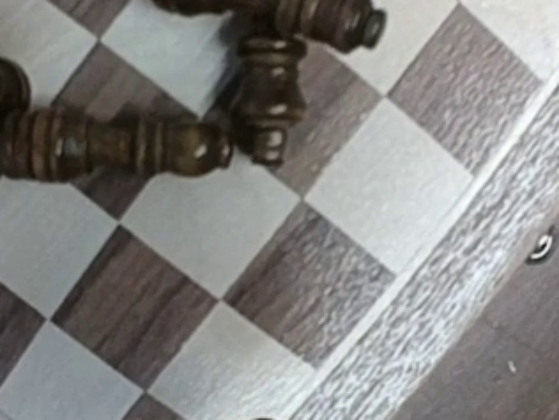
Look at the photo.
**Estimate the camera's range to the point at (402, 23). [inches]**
5.3 in

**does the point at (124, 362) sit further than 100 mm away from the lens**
Yes

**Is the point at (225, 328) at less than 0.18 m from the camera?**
Yes

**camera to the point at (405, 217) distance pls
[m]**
0.140 m

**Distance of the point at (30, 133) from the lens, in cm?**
11.5 cm

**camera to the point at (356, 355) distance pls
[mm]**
143 mm

